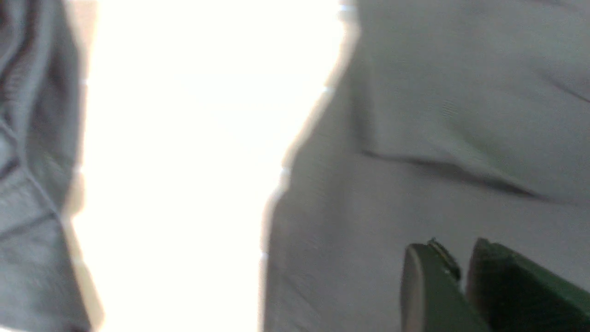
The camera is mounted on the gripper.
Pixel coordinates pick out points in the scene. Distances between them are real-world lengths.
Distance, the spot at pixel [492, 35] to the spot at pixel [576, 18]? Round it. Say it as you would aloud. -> five centimetres
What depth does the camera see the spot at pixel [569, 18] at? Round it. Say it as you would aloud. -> twenty-three centimetres
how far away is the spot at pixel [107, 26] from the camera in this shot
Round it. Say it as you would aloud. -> eighteen centimetres
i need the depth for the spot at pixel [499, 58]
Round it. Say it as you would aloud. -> twenty-two centimetres
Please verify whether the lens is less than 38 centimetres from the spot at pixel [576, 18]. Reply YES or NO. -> YES
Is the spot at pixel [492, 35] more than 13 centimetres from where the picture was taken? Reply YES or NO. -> YES
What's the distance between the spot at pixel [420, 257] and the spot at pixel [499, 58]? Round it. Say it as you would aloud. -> sixteen centimetres
